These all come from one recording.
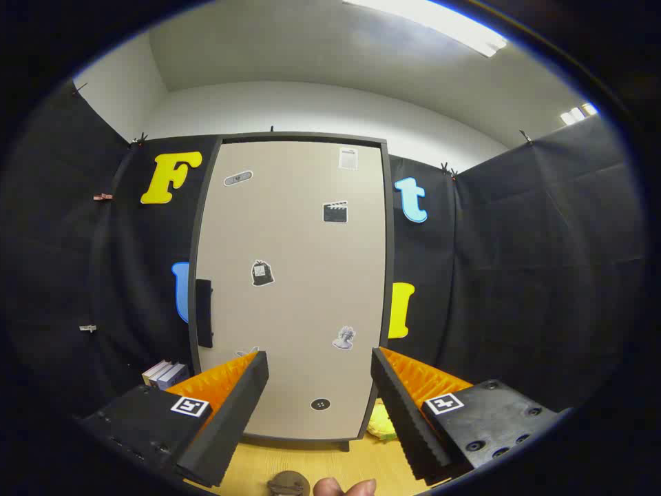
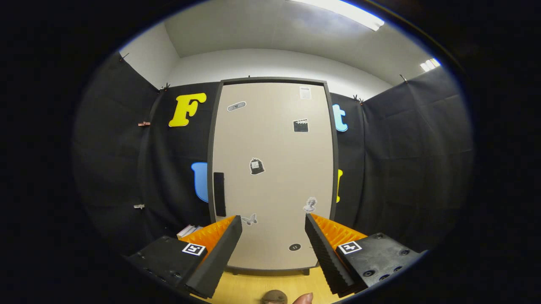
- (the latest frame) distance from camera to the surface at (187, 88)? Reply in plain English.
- Relative to the camera, the surface at (187, 88) sits at a depth of 31.9 inches.
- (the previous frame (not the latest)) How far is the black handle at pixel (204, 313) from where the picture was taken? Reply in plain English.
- Seen from the camera, the black handle at pixel (204, 313) lies at a depth of 13.2 inches.
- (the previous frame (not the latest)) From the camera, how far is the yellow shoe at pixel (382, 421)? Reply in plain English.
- Seen from the camera, the yellow shoe at pixel (382, 421) lies at a depth of 18.2 inches.
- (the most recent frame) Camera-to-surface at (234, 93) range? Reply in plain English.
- The distance from the camera to the surface at (234, 93) is 14.9 inches.
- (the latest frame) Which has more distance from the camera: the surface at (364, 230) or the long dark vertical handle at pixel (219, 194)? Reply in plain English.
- Comparing the long dark vertical handle at pixel (219, 194) with the surface at (364, 230), the object at greater depth is the surface at (364, 230).
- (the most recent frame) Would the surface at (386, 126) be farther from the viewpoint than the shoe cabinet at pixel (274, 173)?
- Yep.
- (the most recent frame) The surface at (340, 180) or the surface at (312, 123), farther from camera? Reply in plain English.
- Of the surface at (340, 180) and the surface at (312, 123), the one farther from the camera is the surface at (340, 180).
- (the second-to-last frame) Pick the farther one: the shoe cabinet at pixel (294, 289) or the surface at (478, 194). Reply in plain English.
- Given the shoe cabinet at pixel (294, 289) and the surface at (478, 194), the farther one from the lens is the surface at (478, 194).
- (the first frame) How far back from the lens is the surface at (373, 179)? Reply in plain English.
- Along the camera's viewing axis, the surface at (373, 179) is 15.6 inches out.
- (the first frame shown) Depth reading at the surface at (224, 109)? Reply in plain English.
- The camera sees the surface at (224, 109) at a depth of 36.2 inches.
